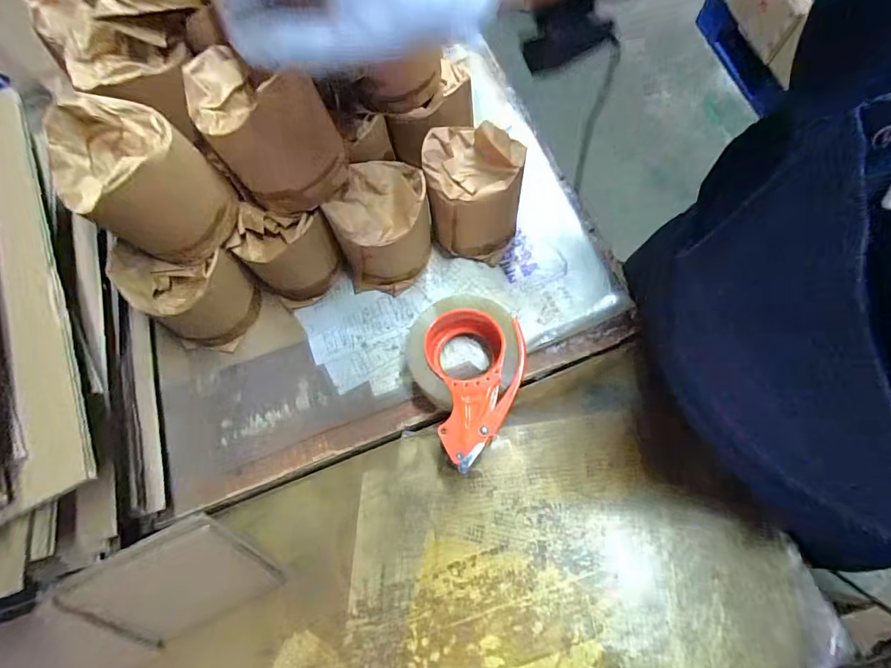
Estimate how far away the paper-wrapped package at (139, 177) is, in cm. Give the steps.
Edge pixels: (43, 120), (232, 229)
Physical span ≈ 19.1 cm
Span in pixels = √((232 - 43)² + (229 - 120)²) = 218 px
Focal length ≈ 450 px
Distance = focal length · physical span / span in pixels = 450 · 19.1 / 218 = 39.4 cm
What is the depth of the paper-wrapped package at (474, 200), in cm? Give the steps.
Edge pixels: (484, 120), (484, 262)
Physical span ≈ 15.4 cm
Span in pixels = 262 - 120 = 142 px
Distance = focal length · physical span / span in pixels = 450 · 15.4 / 142 = 48.8 cm
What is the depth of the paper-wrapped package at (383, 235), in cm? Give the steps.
Edge pixels: (378, 161), (378, 291)
Physical span ≈ 14.1 cm
Span in pixels = 291 - 161 = 130 px
Distance = focal length · physical span / span in pixels = 450 · 14.1 / 130 = 48.8 cm
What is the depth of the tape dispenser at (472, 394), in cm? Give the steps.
Edge pixels: (464, 295), (464, 471)
Physical span ≈ 18.1 cm
Span in pixels = 471 - 295 = 176 px
Distance = focal length · physical span / span in pixels = 450 · 18.1 / 176 = 46.3 cm
